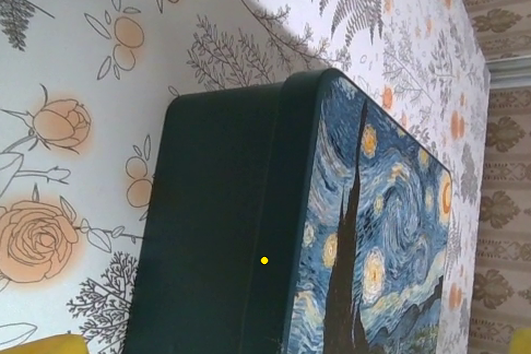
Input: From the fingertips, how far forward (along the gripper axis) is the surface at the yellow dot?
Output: Roughly 0.039 m.
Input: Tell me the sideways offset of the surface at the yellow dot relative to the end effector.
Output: 0.010 m left, approximately.
